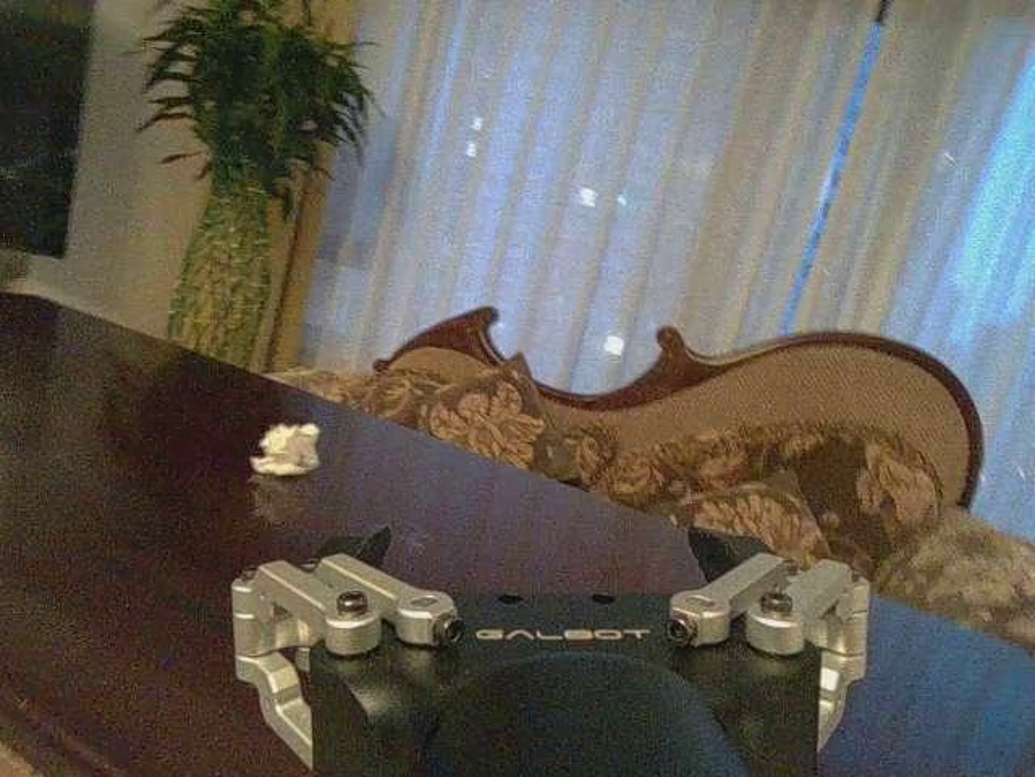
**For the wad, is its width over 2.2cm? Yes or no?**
Yes

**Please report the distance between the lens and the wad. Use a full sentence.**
The estimated depth of the wad from the camera is 46cm.

